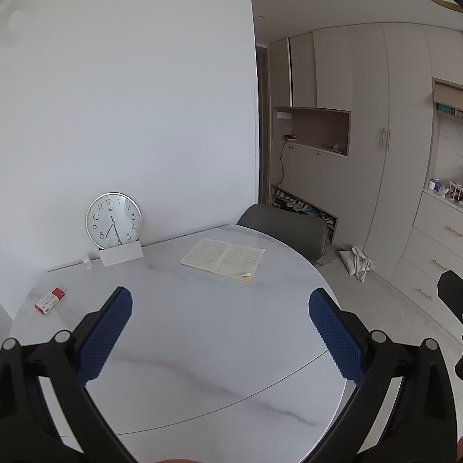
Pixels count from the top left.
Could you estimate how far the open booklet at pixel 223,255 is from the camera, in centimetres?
92.0 centimetres.
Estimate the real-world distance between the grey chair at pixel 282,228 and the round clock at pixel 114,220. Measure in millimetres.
785 millimetres.
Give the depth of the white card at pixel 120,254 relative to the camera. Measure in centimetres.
88.3 centimetres.
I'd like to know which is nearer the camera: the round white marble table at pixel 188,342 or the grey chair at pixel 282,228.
The round white marble table.
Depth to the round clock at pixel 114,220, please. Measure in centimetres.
86.5 centimetres.
